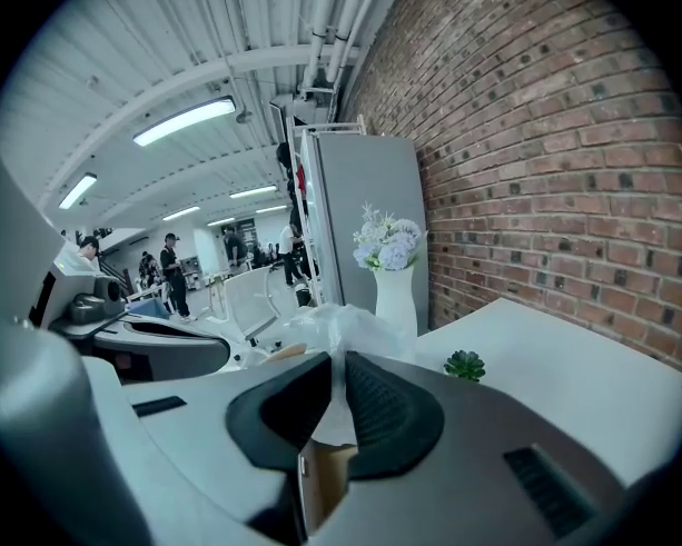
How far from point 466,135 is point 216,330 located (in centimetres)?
211.5

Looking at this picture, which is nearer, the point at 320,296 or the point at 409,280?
the point at 409,280

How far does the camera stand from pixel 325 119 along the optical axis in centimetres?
170.9

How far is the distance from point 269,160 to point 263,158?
12.07 inches

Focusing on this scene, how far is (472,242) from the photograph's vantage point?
62.5 centimetres

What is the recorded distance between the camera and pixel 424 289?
2.923ft

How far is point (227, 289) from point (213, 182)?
13.136 ft

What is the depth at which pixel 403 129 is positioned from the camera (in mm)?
822

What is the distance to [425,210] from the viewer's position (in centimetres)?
86.9

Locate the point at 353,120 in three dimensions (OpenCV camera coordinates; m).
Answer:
(0.133, -1.618, 1.413)

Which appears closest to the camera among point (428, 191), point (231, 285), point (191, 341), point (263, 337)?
point (191, 341)

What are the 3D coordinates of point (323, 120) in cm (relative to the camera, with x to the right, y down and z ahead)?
(-22.8, -197.2, 171.8)

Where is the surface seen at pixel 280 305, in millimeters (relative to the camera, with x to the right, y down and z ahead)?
(-1060, 573, 2849)

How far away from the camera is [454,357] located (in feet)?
0.850

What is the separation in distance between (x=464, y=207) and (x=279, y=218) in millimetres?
4233

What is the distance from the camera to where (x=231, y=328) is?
1144 millimetres

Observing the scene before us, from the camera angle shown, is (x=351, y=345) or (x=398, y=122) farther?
(x=398, y=122)

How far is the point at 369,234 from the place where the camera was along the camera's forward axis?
28.9 cm

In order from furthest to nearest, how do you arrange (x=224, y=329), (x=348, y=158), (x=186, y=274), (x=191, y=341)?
(x=186, y=274)
(x=224, y=329)
(x=348, y=158)
(x=191, y=341)

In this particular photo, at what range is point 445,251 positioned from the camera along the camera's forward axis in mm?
798

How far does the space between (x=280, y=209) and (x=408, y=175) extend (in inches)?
156.10

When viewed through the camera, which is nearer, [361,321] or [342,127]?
[361,321]

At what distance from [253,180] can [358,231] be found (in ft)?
13.961
